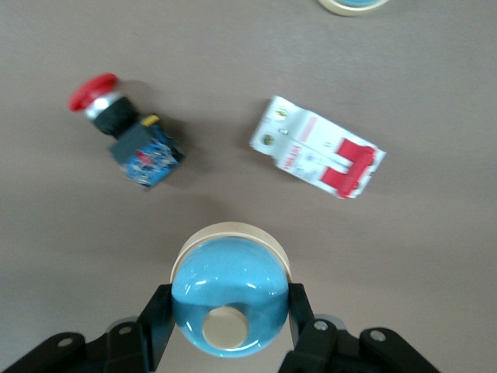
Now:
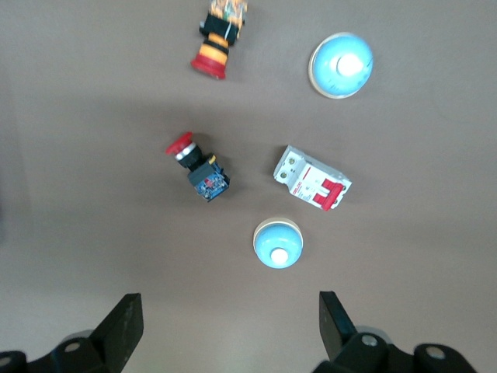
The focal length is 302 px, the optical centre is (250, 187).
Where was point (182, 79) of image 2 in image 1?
out of view
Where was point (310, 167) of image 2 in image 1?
[315, 118]
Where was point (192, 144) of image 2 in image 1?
[115, 94]
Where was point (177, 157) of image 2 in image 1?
[88, 114]
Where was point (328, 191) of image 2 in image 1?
[348, 163]
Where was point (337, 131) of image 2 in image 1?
[354, 74]
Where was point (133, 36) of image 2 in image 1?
out of view
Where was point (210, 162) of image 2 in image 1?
[145, 124]
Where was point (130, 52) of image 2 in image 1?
out of view
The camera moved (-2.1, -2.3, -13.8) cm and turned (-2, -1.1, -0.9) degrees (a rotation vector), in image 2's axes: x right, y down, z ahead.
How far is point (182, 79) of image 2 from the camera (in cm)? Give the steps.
Same point in image 1: out of view, so can't triangulate
Depth by eye ≈ 33.6 cm
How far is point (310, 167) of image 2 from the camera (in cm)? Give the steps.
Same point in image 1: (315, 118)
Lens distortion: small
Without the rotation = (315, 118) rotated by (2, 1.1, 0.9) degrees = (323, 108)
Parallax in y = 108 - 167 = -59 px
Pixels from centre = 108 - 187 = -79 px
Depth = (focal length · move down - pixels from centre · move ahead) / parallax = (302 · (-2.3) - (-79) · (-13.8)) / (-59) = (-694.6 - 1090.2) / (-59) = -1784.8 / (-59) = 30.3 cm
